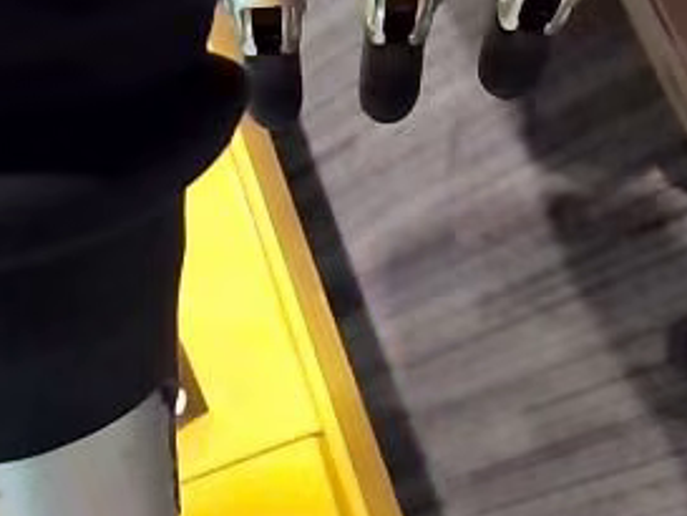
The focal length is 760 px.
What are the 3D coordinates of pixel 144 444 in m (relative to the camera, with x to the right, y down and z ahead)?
(-0.016, 0.015, 0.062)

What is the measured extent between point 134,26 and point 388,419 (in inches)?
25.28

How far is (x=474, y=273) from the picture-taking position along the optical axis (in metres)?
0.650

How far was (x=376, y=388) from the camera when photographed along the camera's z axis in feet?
2.218

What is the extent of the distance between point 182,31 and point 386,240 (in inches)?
25.08

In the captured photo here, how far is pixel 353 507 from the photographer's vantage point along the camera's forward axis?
0.450 m

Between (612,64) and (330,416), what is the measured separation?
0.364m

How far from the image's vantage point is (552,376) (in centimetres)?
61.5

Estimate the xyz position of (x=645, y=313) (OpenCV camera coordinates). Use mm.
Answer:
(223, 42, 592)

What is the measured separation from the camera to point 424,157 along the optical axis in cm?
68.1

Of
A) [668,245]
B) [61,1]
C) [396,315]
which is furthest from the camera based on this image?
[396,315]

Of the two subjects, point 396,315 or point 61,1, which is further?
point 396,315

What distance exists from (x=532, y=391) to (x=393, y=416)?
120mm

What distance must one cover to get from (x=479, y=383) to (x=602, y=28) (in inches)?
11.68

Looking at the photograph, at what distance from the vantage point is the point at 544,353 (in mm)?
619

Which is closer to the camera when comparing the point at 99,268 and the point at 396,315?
the point at 99,268

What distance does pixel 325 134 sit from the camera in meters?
0.724

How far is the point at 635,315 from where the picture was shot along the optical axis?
59.5 cm

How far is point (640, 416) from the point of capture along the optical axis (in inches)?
23.04

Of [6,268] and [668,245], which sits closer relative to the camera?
[6,268]

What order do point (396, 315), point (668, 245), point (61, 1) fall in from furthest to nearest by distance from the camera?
point (396, 315) > point (668, 245) > point (61, 1)

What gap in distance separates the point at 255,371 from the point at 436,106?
31.8 centimetres

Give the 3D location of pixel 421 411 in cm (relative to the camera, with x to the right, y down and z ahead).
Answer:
(6.6, 13.1, 65.6)
